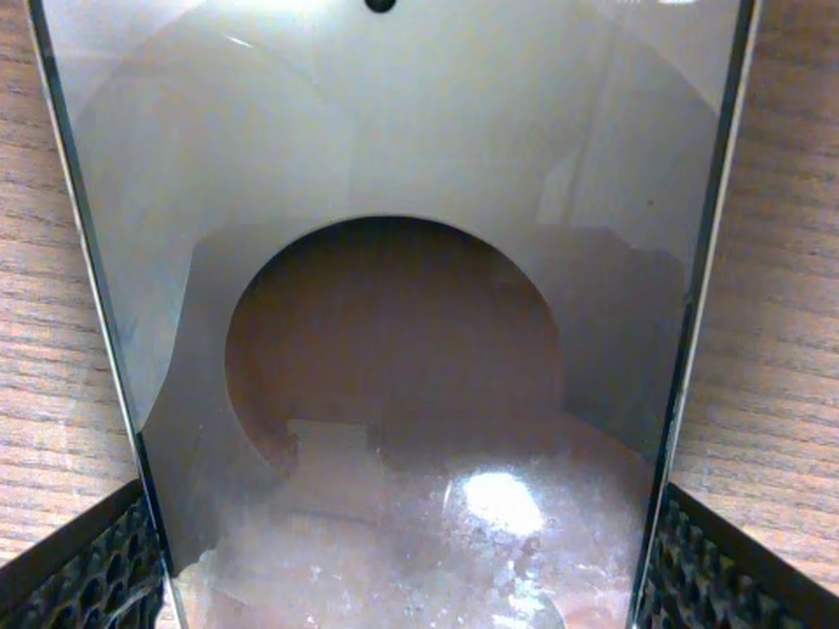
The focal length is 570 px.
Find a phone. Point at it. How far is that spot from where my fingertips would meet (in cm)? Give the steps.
Where the fingertips would meet: at (401, 516), depth ≈ 9.5 cm
Phone: at (395, 186), depth ≈ 6.9 cm
Ahead = object depth - fingertip depth = 6.9 - 9.5 = -2.6 cm
Right of the fingertips ≈ 0.0 cm
Down from the fingertips ≈ -4.9 cm
Distance = √(ahead² + right² + down²) = √((-2.6)² + 0.0² + (-4.9)²) = 5.5 cm
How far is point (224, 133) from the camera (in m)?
0.066
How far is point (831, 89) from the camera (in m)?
0.070
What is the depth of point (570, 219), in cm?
7.0
